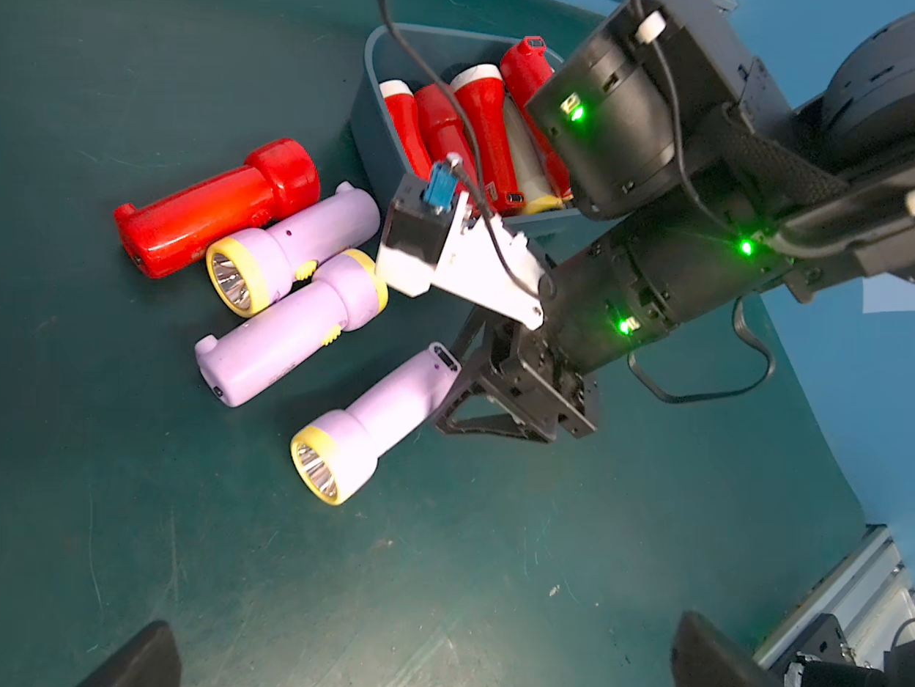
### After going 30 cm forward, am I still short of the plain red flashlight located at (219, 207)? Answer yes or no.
No.

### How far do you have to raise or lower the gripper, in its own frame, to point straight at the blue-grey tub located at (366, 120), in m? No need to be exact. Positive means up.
0.05

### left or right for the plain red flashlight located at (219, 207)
left

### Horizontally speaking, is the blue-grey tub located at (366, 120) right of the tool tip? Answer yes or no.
No.

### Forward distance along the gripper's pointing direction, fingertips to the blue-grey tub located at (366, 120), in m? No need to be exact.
0.33

